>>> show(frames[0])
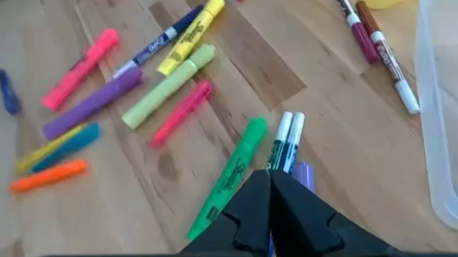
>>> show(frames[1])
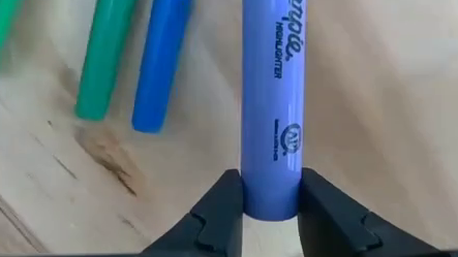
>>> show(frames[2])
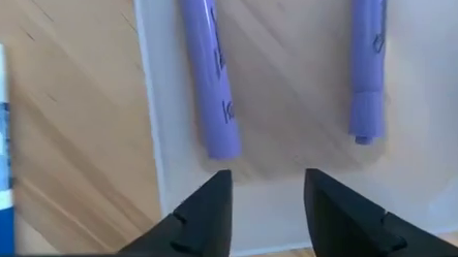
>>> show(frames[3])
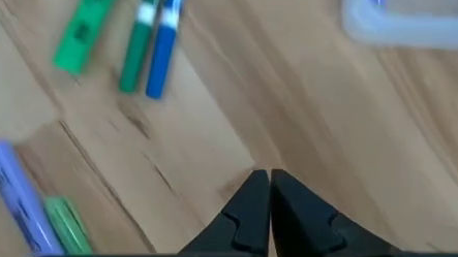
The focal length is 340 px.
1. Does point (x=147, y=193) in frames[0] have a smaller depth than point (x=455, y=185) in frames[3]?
No.
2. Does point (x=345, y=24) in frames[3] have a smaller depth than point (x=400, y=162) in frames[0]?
Yes.
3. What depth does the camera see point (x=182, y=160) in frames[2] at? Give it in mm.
189
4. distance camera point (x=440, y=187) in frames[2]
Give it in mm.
189
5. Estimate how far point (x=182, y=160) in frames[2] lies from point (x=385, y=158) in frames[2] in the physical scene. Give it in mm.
115
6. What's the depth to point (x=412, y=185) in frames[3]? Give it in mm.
208
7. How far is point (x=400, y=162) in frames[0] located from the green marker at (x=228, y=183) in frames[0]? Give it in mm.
139
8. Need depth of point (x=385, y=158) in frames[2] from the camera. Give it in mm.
187
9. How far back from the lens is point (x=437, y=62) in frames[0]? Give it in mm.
292
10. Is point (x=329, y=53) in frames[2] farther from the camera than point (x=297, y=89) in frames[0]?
No.
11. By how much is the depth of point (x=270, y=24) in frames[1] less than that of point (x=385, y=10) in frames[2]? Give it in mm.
72
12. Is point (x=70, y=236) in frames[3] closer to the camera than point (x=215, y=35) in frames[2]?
No.
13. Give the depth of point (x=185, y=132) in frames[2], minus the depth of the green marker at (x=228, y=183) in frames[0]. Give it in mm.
-90
